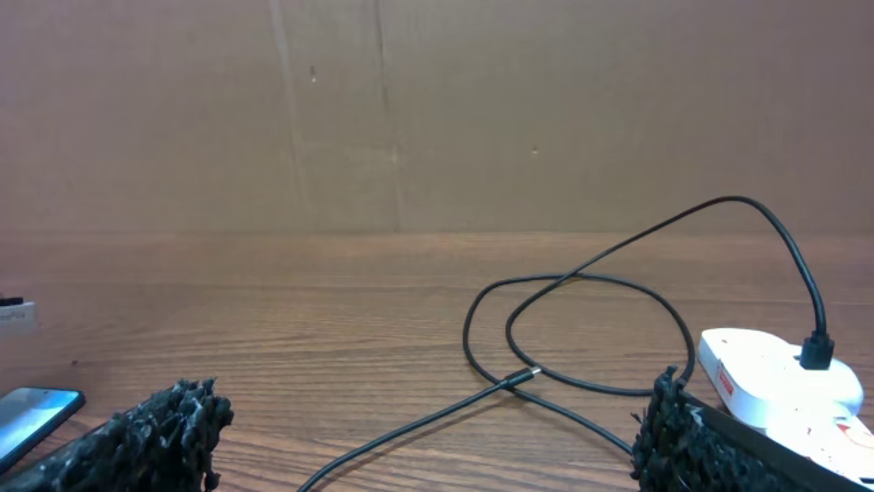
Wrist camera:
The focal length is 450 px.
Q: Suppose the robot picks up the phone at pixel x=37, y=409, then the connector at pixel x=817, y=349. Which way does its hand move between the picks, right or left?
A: Right
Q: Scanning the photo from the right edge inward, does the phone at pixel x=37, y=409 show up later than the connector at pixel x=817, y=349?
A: Yes
